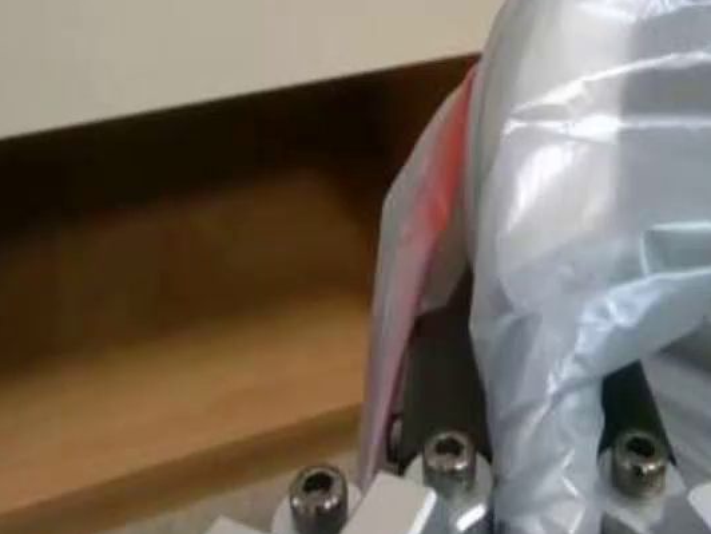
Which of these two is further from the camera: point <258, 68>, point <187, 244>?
point <187, 244>

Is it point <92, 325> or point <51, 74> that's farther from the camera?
point <92, 325>

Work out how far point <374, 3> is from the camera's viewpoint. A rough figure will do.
about 272mm

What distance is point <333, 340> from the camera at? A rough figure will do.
about 495mm

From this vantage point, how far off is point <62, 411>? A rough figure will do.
about 473mm

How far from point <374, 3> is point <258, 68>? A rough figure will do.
about 52mm

